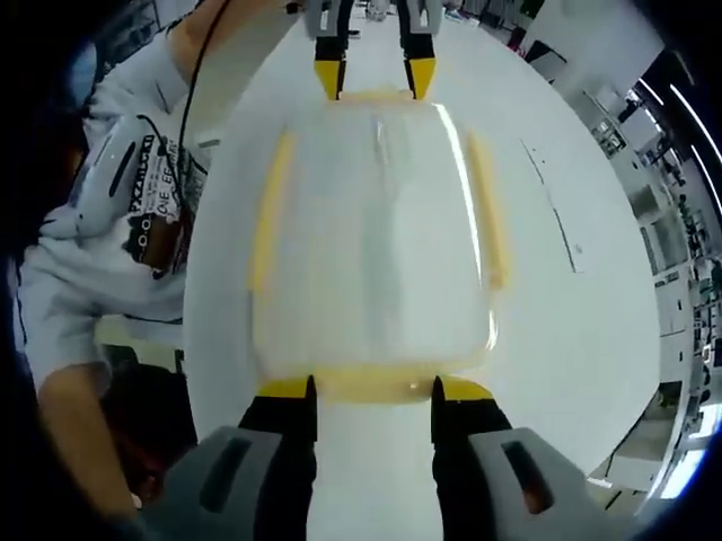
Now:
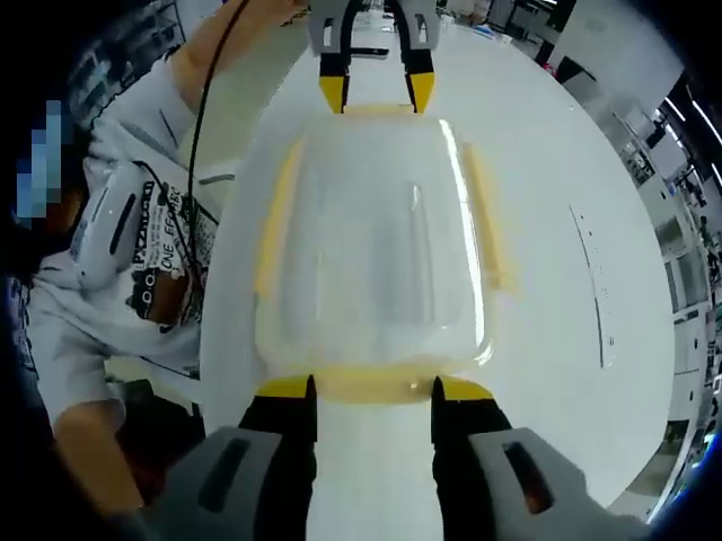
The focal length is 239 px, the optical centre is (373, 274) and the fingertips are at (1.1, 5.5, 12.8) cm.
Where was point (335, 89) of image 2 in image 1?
[331, 74]
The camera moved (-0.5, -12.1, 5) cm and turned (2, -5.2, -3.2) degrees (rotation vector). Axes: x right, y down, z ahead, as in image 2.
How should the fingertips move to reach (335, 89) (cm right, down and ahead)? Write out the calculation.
Same point in image 1: (331, 74)
Lens distortion: too large to triangulate
Depth ~ 15.2 cm
Right of the camera ~ -3.2 cm
Down from the camera ~ -15.5 cm
Offset = (right, down, depth) - fingertips = (-3.2, -15.5, 15.2) - (1.1, 5.5, 12.8) = (-4.3, -21.0, 2.4) cm
Would closing now pinch that exact spot? no
